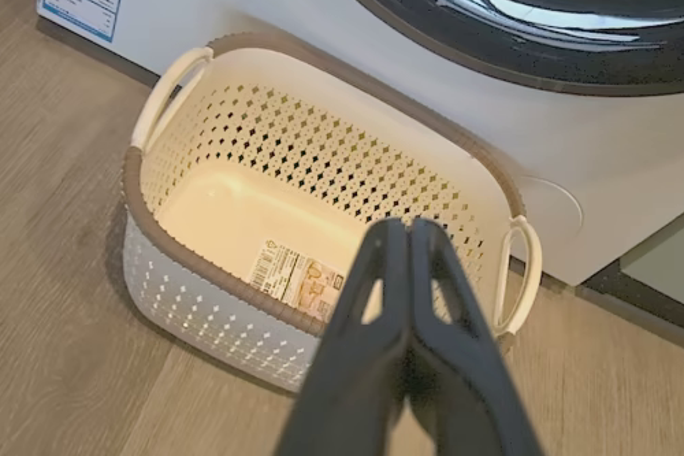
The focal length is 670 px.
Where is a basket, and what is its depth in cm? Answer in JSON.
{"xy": [275, 158], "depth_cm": 60.9}
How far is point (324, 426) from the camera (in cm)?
6.8
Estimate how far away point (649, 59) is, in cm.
44.6
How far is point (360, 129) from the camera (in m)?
0.58
